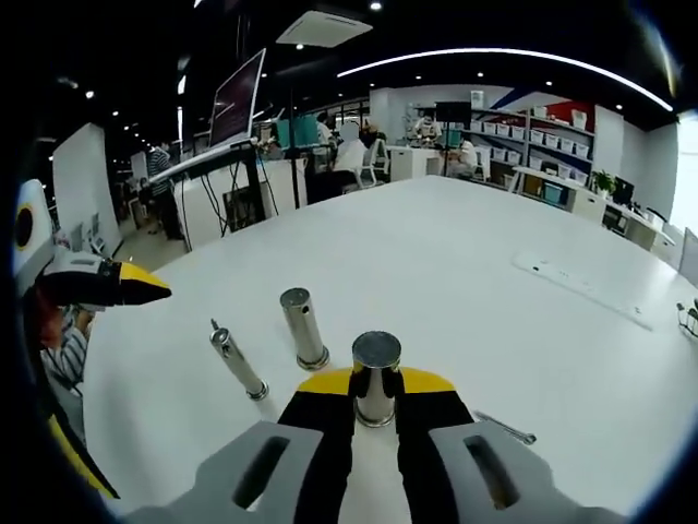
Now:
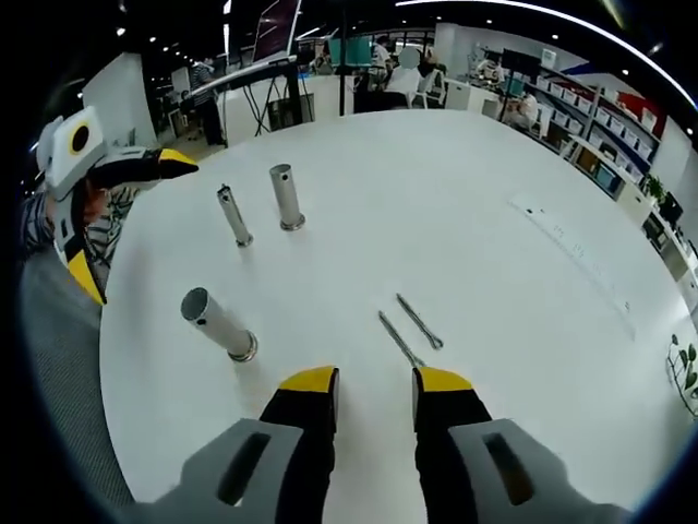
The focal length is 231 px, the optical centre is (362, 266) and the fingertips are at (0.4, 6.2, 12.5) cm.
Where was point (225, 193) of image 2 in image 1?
[223, 341]
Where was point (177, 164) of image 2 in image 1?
[142, 285]
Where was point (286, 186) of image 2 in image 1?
[307, 319]
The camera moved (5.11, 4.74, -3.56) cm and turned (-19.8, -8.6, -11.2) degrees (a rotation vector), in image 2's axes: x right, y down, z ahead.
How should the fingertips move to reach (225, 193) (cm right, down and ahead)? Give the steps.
Match in image 1: (223, 341)
Lens distortion: too large to triangulate
Estimated depth ≈ 15.9 cm
Right of the camera ≈ -11.4 cm
Down from the camera ≈ -6.0 cm
Offset = (right, down, depth) − fingertips = (-11.4, -6.0, 15.9) − (0.4, 6.2, 12.5) = (-11.8, -12.2, 3.4) cm
Is that point where the fingertips would close? no
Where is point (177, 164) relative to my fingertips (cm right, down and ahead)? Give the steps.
Match in image 1: (142, 285)
Lens distortion: too large to triangulate
Estimated depth ≈ 15.0 cm
Right of the camera ≈ -17.8 cm
Down from the camera ≈ -9.8 cm
Offset = (right, down, depth) − fingertips = (-17.8, -9.8, 15.0) − (0.4, 6.2, 12.5) = (-18.2, -16.0, 2.5) cm
Is that point where the fingertips would close? no
